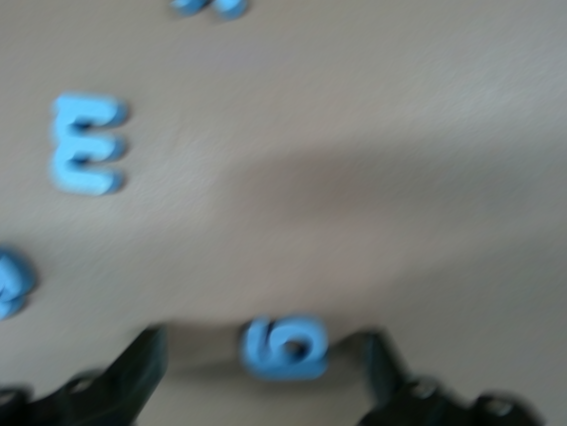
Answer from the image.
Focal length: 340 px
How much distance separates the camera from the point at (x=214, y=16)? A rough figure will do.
Maybe 134 millimeters.
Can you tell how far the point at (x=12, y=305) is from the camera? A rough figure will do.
It's roughly 145 millimeters from the lens.
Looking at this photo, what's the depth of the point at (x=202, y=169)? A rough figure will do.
141 millimeters, roughly.
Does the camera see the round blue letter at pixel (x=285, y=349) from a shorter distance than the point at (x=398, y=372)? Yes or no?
No
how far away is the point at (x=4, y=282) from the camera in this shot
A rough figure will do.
Close to 141 millimeters.
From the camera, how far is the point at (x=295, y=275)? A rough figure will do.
Estimated at 145 millimeters.
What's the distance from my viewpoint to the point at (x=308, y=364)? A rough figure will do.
The point at (x=308, y=364) sits about 141 millimeters away.
